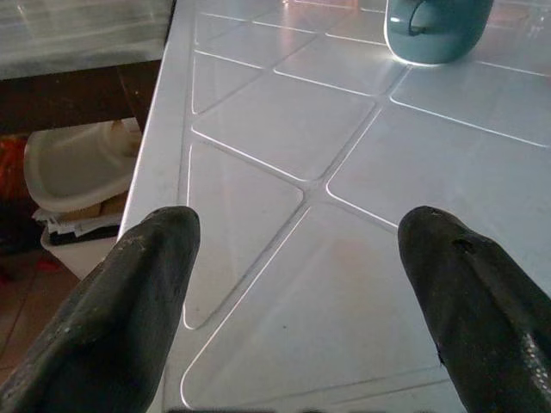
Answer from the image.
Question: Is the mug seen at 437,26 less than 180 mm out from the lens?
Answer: nope

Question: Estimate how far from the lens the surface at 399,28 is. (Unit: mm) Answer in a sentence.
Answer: The image puts the surface at 399,28 at a depth of 261 mm.

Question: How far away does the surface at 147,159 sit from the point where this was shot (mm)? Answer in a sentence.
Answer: From the viewpoint of this photo, the surface at 147,159 is 198 mm away.

